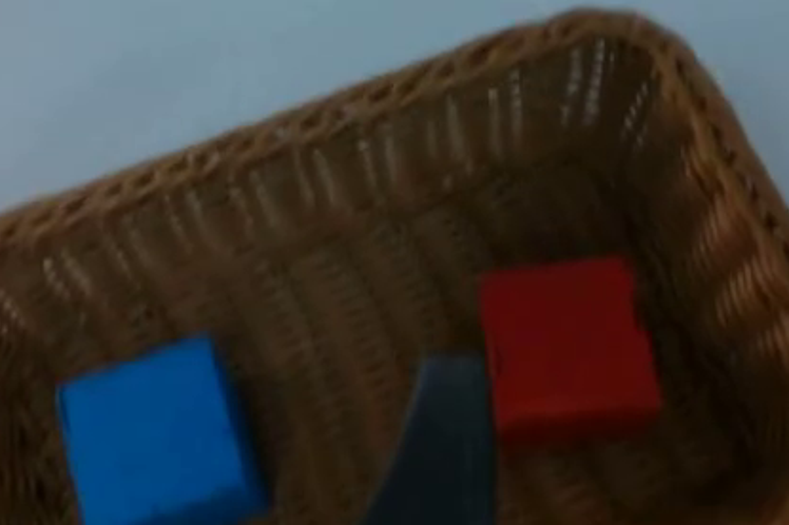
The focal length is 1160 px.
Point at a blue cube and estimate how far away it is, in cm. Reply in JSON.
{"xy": [162, 468], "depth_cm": 34.8}
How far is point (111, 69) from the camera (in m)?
0.484
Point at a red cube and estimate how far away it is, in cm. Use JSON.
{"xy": [569, 345], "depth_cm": 35.8}
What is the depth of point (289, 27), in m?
0.488
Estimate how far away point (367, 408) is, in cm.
40.4
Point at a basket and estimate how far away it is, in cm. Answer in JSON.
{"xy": [324, 238], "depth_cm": 42.8}
